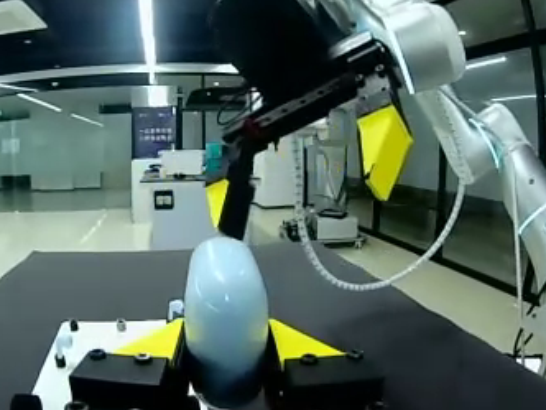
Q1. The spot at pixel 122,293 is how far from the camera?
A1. Roughly 50.9 centimeters.

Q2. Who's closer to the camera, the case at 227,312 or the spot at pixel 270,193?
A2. The case at 227,312.

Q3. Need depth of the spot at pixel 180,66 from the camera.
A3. Roughly 472.7 centimeters.

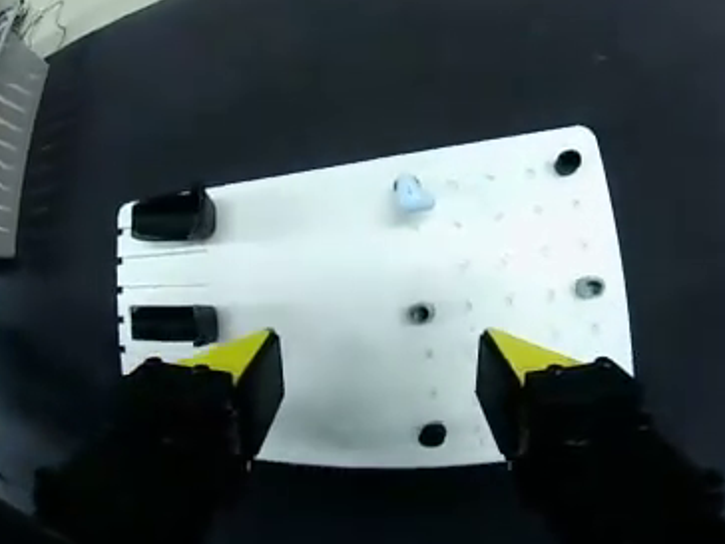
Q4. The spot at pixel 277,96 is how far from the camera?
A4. Roughly 23.8 centimeters.

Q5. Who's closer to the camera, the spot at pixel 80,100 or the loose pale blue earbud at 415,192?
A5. The loose pale blue earbud at 415,192.

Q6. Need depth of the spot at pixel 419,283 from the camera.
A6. Roughly 20.3 centimeters.

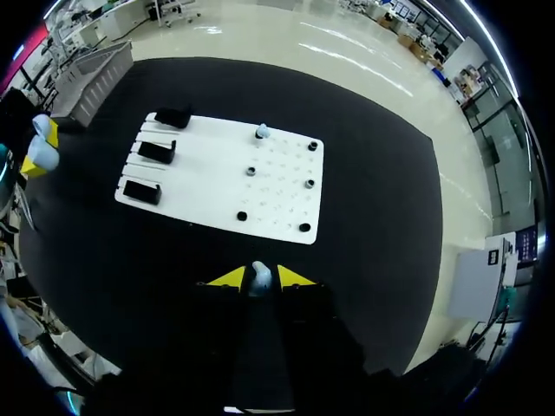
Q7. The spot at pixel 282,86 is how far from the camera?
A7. Roughly 29.3 centimeters.

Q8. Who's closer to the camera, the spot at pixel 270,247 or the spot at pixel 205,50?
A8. The spot at pixel 270,247.

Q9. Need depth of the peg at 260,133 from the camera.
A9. Roughly 22.5 centimeters.

